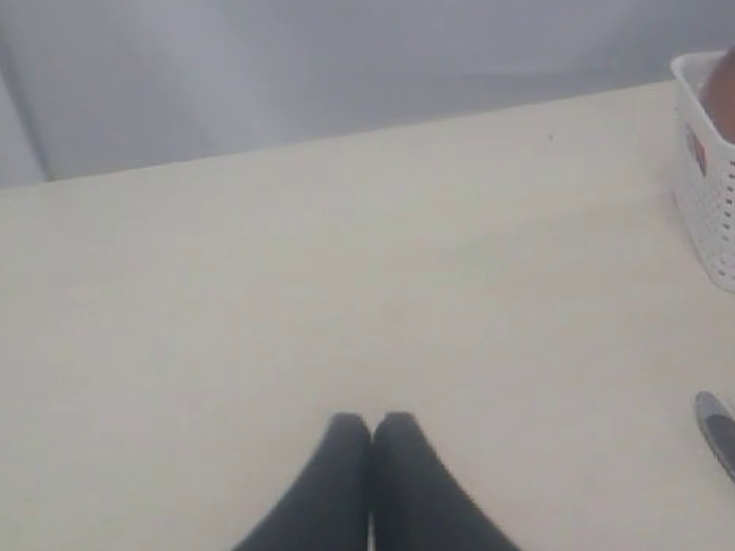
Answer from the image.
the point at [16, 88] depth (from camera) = 73.3 cm
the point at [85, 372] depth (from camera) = 45.4 cm
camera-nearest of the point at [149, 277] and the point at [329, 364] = the point at [329, 364]
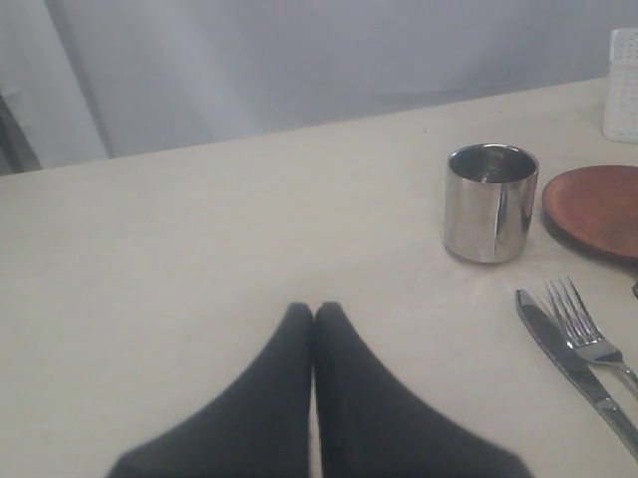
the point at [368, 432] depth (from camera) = 6.3 cm
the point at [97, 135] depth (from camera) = 74.9 cm
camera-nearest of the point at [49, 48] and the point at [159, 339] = the point at [159, 339]
